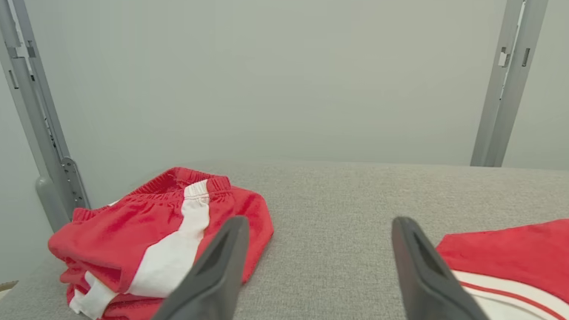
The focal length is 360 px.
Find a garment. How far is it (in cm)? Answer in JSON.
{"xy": [130, 244], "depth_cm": 26.4}
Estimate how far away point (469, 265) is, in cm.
26.6
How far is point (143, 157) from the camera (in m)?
0.86
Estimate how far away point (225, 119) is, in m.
0.80
